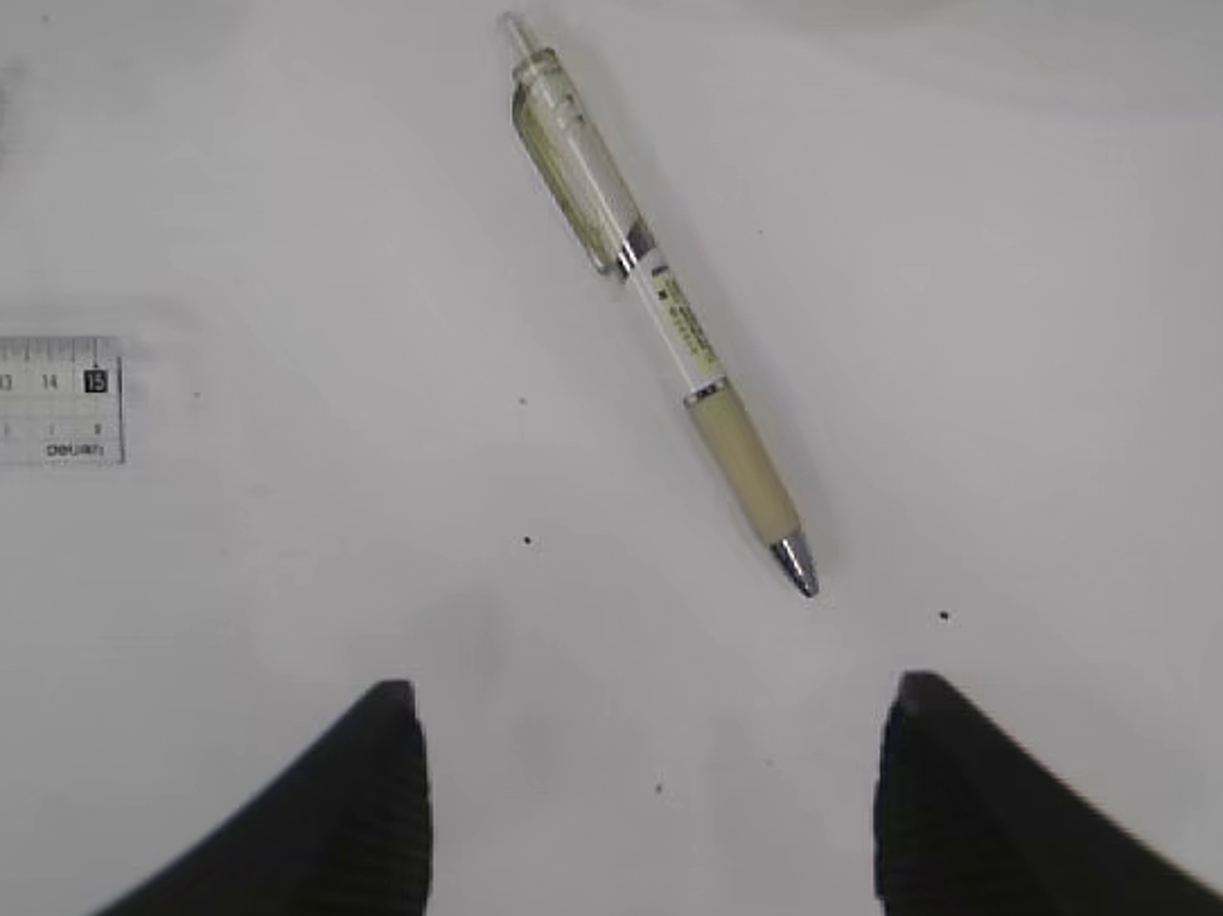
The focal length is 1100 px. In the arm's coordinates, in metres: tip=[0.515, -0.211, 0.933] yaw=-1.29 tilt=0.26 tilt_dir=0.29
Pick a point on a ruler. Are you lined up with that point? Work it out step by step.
Ruler: pixel (14, 400)
Going straight down, the gripper lands at: (638, 486)
Gap right in the image ~ -0.144 m
Gap up in the image ~ 0.021 m
Image right, in the arm's axes = (cos(yaw), sin(yaw)) = (cos(-1.29), sin(-1.29)) = (0.277, -0.961)
Image up, in the arm's axes = (-sin(yaw), cos(yaw)) = (0.961, 0.277)
Move = gap right * image right + gap up * image up = -0.144 * (0.277, -0.961) + 0.021 * (0.961, 0.277) = (-0.020, 0.144) m
New position = tip + move = (0.515, -0.211) + (-0.020, 0.144) = (0.495, -0.067) m
Length of the move = sqrt((-0.020)**2 + 0.144**2) = 0.145 m
Lined up (within 0.02 m)? 0.145 >= 0.02, so no
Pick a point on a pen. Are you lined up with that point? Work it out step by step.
Pen: pixel (556, 129)
Going straight down, the gripper lands at: (638, 486)
Gap right in the image ~ -0.018 m
Gap up in the image ~ 0.081 m
Image right, in the arm's axes = (cos(yaw), sin(yaw)) = (cos(-1.29), sin(-1.29)) = (0.277, -0.961)
Image up, in the arm's axes = (-sin(yaw), cos(yaw)) = (0.961, 0.277)
Move = gap right * image right + gap up * image up = -0.018 * (0.277, -0.961) + 0.081 * (0.961, 0.277) = (0.073, 0.040) m
New position = tip + move = (0.515, -0.211) + (0.073, 0.040) = (0.588, -0.171) m
Length of the move = sqrt(0.073**2 + 0.040**2) = 0.083 m
Lined up (within 0.02 m)? 0.083 >= 0.02, so no
